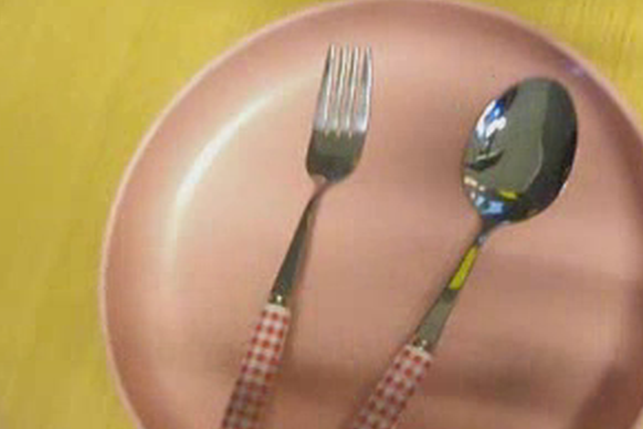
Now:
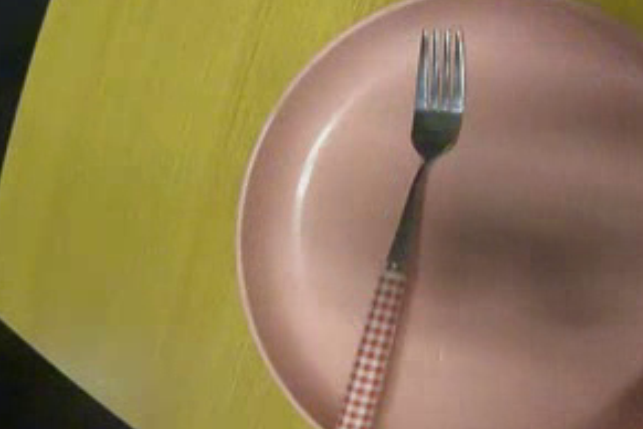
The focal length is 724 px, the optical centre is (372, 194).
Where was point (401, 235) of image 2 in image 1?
[286, 271]
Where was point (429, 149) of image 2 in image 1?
[325, 173]
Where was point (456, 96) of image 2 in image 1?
[359, 111]
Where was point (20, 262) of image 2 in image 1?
out of view
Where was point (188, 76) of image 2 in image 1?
[56, 103]
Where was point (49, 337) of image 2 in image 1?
out of view
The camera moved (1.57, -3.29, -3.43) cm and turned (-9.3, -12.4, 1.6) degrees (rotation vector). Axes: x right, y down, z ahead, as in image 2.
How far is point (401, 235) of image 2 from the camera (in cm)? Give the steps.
Match in image 1: (286, 271)
Lens distortion: too large to triangulate
Depth by eye ≈ 31.3 cm
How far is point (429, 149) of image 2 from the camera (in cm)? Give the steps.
Match in image 1: (325, 173)
Lens distortion: too large to triangulate
Depth by eye ≈ 31.5 cm
